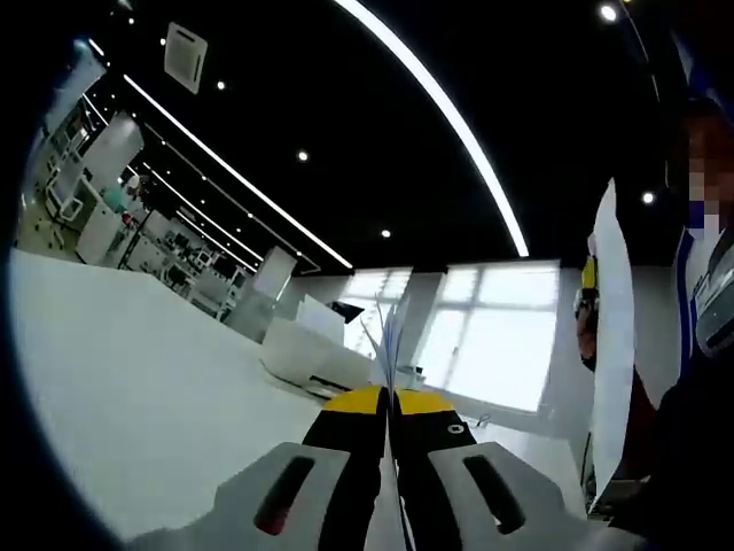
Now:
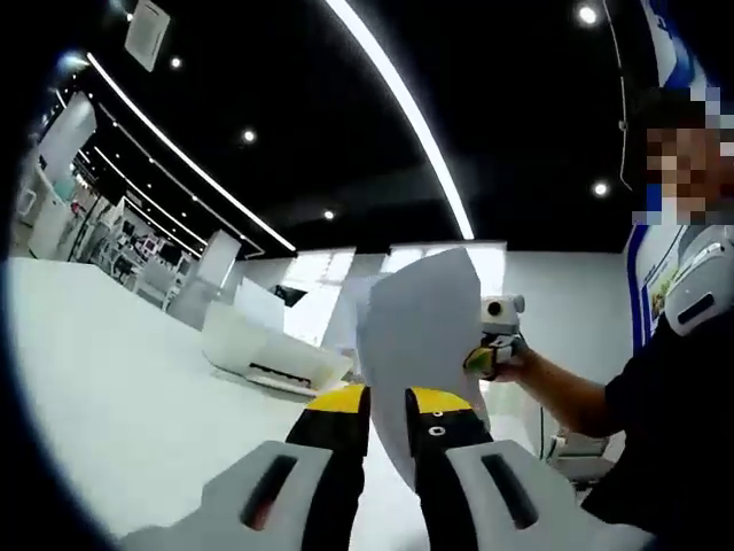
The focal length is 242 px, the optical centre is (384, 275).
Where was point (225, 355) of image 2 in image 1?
[287, 367]
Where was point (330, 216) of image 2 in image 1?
[387, 234]
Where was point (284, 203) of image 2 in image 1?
[340, 223]
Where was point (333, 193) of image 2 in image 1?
[387, 213]
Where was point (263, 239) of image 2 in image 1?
[319, 256]
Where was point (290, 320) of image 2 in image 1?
[349, 336]
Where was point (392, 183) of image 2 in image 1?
[447, 201]
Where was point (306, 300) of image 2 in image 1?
[364, 316]
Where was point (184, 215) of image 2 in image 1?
[238, 230]
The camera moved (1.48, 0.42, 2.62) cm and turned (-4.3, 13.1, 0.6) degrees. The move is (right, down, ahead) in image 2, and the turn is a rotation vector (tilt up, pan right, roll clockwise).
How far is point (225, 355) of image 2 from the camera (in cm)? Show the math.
Same point in image 1: (287, 367)
Lens distortion: too large to triangulate
Estimated depth ≈ 43.4 cm
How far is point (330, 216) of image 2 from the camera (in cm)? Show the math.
Same point in image 1: (387, 234)
Lens distortion: small
With the camera's turn undone = (387, 234) rotated by (4.3, -13.1, -0.6) degrees = (330, 214)
Shift in y = 214 - 216 = -2 px, too small to triangulate
Estimated depth ≈ 338.0 cm
